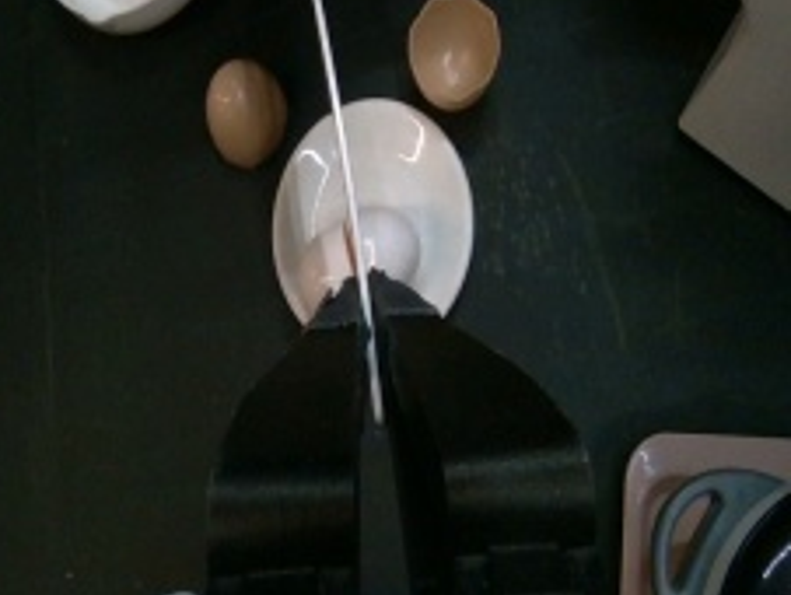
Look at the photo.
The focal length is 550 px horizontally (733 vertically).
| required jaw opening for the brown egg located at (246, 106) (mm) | 40 |
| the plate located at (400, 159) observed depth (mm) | 283 |
